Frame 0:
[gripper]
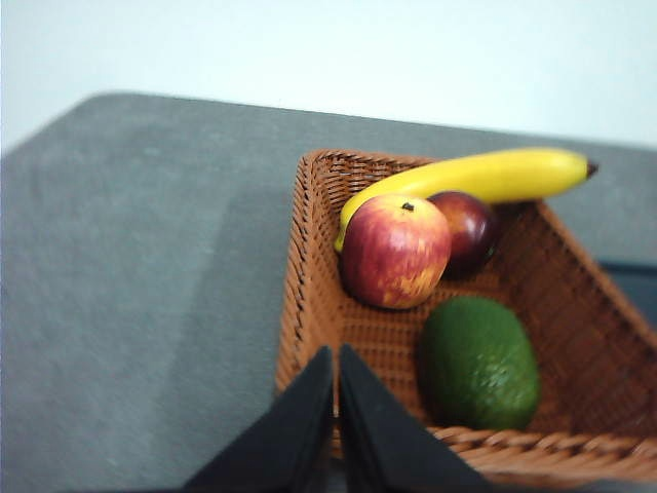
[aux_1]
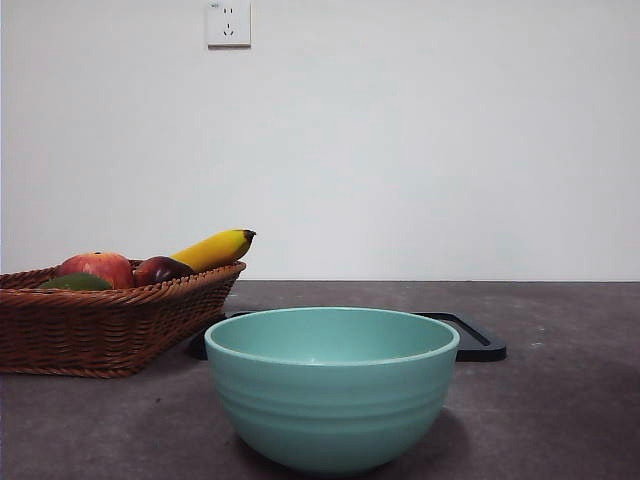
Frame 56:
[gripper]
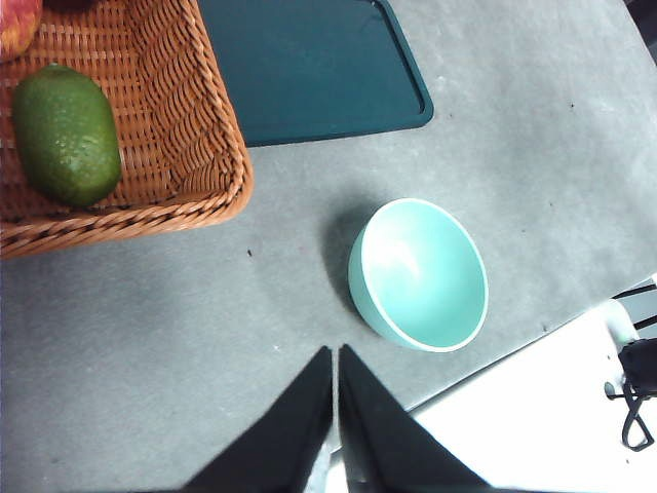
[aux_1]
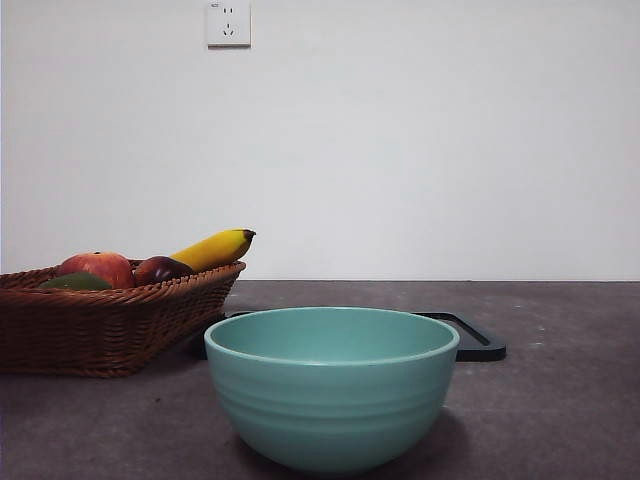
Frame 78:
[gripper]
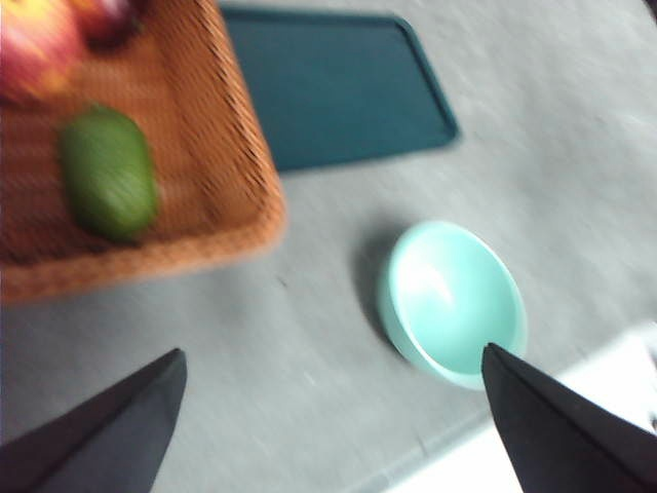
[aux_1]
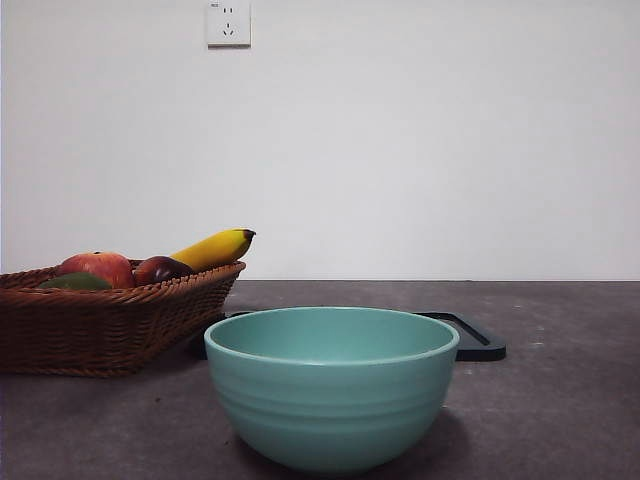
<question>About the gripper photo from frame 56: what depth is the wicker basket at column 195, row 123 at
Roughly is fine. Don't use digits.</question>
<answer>twelve inches</answer>
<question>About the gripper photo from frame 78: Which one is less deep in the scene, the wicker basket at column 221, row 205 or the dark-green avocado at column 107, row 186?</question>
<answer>the dark-green avocado</answer>
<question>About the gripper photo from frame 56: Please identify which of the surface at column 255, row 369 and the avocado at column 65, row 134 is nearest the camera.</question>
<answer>the avocado at column 65, row 134</answer>
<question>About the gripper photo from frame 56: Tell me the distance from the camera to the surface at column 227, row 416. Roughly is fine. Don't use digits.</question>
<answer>twelve inches</answer>
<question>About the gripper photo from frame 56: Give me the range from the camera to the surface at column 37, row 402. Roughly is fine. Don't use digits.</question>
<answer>ten inches</answer>
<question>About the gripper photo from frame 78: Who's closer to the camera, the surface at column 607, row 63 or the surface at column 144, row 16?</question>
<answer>the surface at column 144, row 16</answer>
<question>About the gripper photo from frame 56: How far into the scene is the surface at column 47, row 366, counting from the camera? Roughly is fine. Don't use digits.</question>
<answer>ten inches</answer>
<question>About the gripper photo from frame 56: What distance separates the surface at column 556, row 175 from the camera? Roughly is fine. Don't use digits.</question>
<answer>twenty-four inches</answer>
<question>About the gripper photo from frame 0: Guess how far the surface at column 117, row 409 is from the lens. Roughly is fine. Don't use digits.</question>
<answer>nine inches</answer>
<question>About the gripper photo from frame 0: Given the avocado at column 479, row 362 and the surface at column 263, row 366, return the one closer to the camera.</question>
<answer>the avocado at column 479, row 362</answer>
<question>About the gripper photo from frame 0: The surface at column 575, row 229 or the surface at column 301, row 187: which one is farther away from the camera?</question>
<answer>the surface at column 575, row 229</answer>
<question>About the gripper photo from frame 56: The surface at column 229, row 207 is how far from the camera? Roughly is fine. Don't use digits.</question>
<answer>twelve inches</answer>
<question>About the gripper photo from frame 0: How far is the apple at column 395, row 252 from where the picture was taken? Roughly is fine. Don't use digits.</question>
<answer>eleven inches</answer>
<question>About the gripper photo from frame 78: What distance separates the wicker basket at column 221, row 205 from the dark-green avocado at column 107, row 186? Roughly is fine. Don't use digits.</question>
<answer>three inches</answer>
